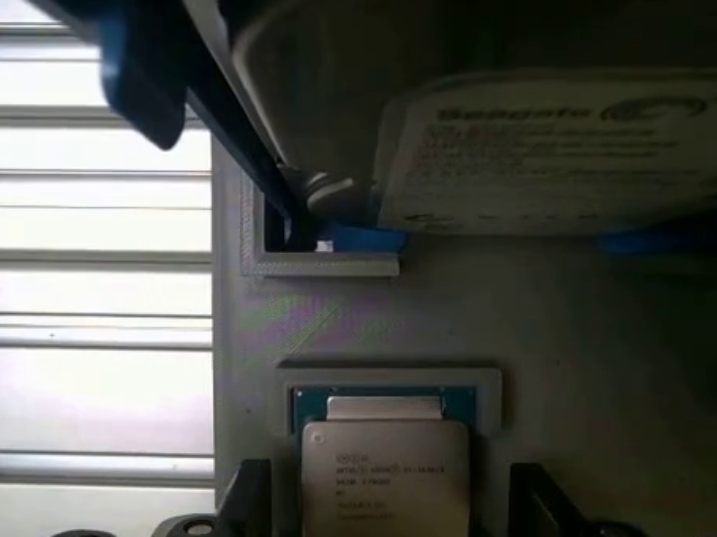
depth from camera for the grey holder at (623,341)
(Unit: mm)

165 millimeters

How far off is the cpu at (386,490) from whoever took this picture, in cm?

15.1 centimeters

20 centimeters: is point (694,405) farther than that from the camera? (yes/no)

no

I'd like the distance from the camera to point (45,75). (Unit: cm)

17.2 centimeters

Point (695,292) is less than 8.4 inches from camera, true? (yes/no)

yes

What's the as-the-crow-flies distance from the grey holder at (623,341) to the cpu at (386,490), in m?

0.073 meters

